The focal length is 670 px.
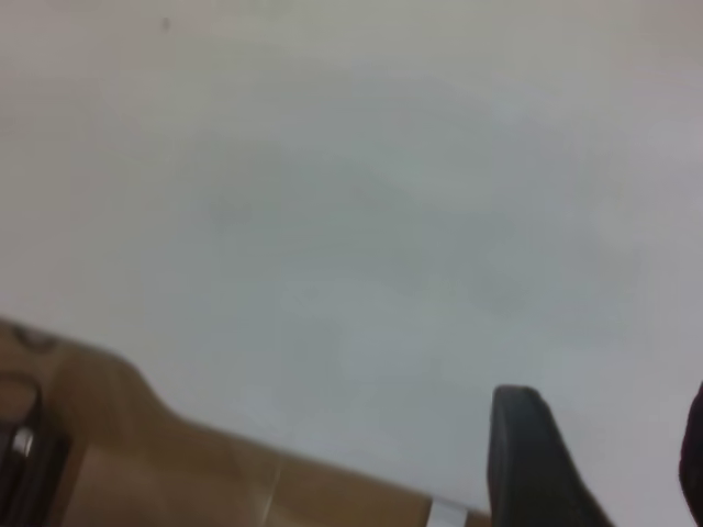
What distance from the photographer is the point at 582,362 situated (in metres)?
0.425

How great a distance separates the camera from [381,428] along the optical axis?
1.343 feet

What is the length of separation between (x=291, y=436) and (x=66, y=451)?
0.445 ft

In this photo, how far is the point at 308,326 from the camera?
43.3cm

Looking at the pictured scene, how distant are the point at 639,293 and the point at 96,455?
357 mm

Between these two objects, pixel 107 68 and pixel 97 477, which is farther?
pixel 107 68

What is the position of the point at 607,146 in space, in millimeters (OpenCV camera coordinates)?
(187, -88, 481)

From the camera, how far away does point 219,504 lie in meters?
0.394

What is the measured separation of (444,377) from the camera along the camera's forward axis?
1.383 feet

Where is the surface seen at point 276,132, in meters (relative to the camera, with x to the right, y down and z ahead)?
(-0.050, -0.100, 0.486)

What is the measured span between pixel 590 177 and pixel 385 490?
257mm

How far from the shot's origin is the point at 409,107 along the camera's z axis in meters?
0.493

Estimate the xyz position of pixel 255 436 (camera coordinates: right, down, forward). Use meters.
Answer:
(-0.055, 0.102, 0.408)

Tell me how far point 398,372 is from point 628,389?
14.3cm

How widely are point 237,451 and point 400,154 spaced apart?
0.232 metres

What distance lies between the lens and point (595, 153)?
479 mm

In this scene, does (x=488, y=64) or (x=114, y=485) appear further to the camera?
(x=488, y=64)

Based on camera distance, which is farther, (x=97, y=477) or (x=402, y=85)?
(x=402, y=85)

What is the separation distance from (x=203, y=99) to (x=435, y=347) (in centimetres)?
24.8

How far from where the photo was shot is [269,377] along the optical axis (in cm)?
42.1

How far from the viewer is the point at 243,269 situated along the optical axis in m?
0.448
